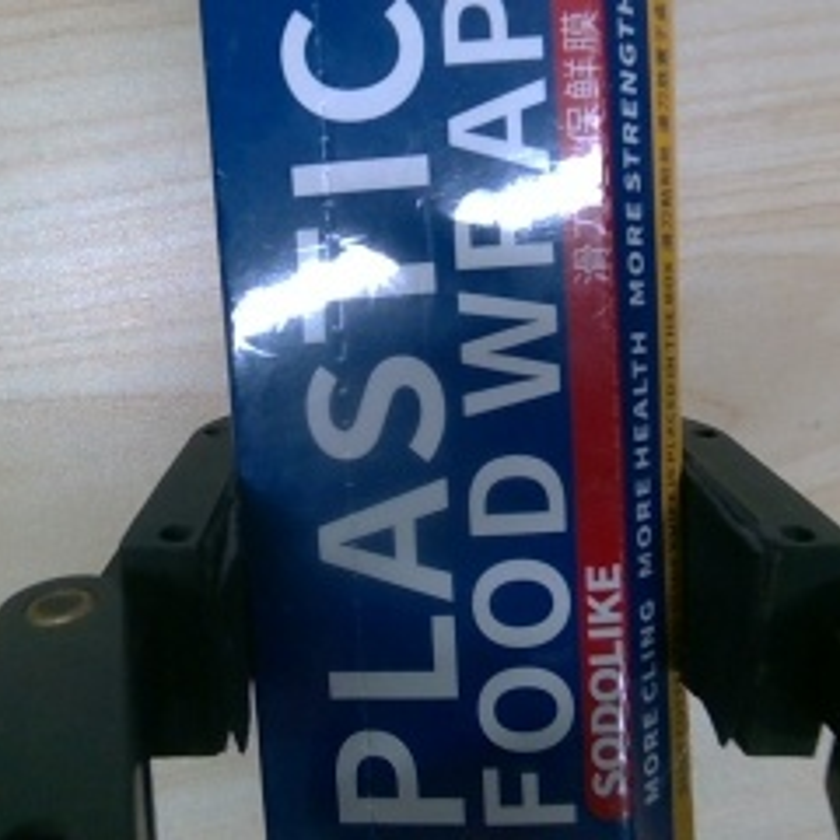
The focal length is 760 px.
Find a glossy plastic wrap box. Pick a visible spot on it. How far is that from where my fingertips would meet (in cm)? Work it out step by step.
Where the fingertips would meet: pixel (446, 470), depth: about 11.4 cm
Glossy plastic wrap box: pixel (439, 131), depth: about 7.6 cm
Forward = object depth - fingertip depth = 7.6 - 11.4 = -3.8 cm
Right of the fingertips: about -0.4 cm
Down from the fingertips: about -3.7 cm
Straight-line distance = sqrt(forward^2 + right^2 + down^2) = sqrt((-3.8)^2 + (-0.4)^2 + (-3.7)^2) = 5.3 cm
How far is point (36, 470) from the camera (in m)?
0.130
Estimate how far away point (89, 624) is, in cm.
6.5
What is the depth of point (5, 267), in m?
0.127
